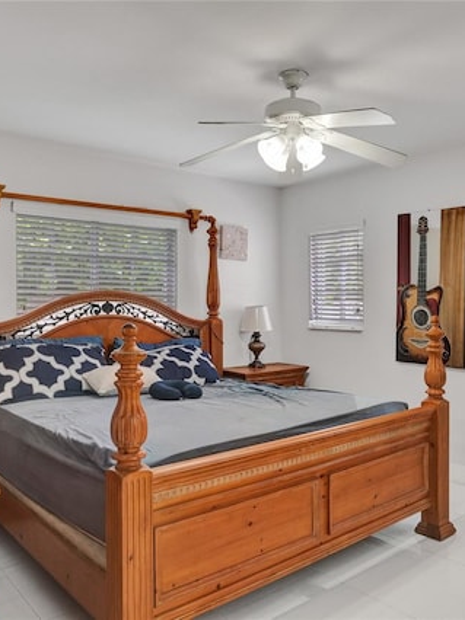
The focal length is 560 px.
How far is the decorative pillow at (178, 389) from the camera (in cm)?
350.4
